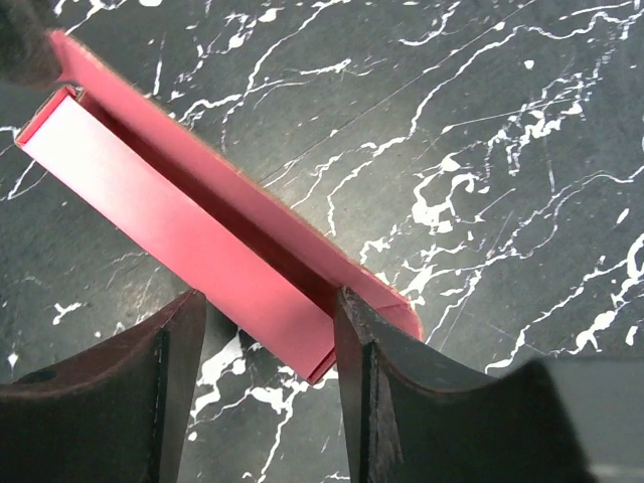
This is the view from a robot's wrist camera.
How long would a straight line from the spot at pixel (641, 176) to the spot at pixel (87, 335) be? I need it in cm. The distance of the spot at pixel (641, 176) from the spot at pixel (87, 335) is about 31.9 cm.
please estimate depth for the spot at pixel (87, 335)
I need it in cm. The range from the camera to the spot at pixel (87, 335) is 21.1 cm.
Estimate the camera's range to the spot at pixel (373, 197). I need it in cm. Seen from the camera, the spot at pixel (373, 197) lies at a depth of 23.6 cm.
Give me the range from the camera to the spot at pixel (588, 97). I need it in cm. Looking through the camera, the spot at pixel (588, 97) is about 25.8 cm away.
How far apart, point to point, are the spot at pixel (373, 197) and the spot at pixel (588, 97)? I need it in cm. A straight line from the spot at pixel (373, 197) to the spot at pixel (588, 97) would be 13.8 cm long.
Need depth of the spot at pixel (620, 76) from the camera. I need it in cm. The scene depth at the spot at pixel (620, 76) is 26.2 cm.
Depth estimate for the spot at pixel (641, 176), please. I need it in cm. From the viewpoint of this photo, the spot at pixel (641, 176) is 26.4 cm away.
